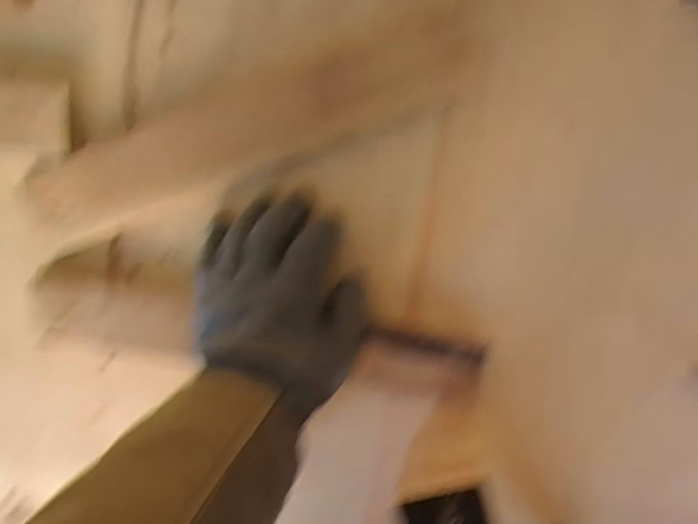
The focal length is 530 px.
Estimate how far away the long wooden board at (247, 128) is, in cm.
38.2
